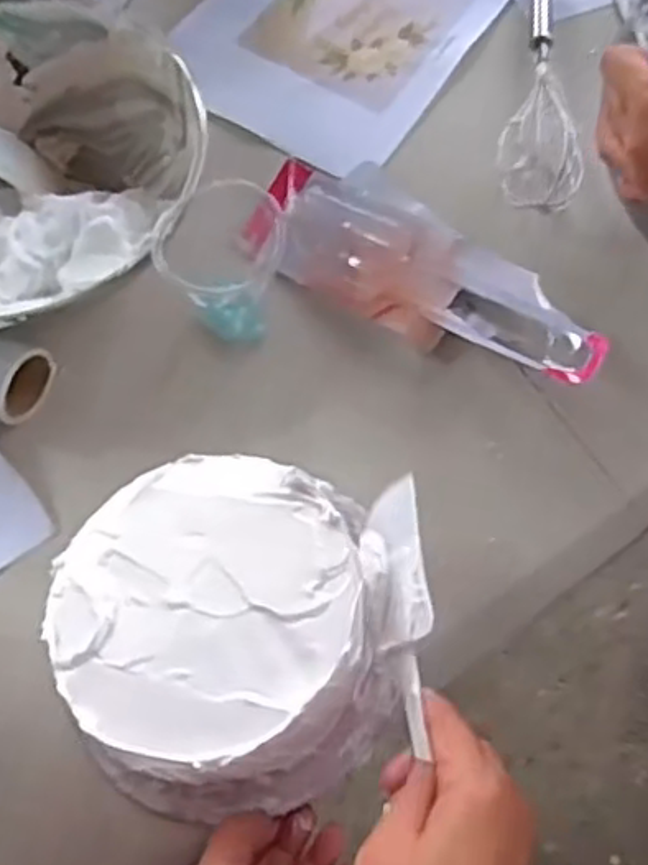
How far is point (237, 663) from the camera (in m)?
0.460
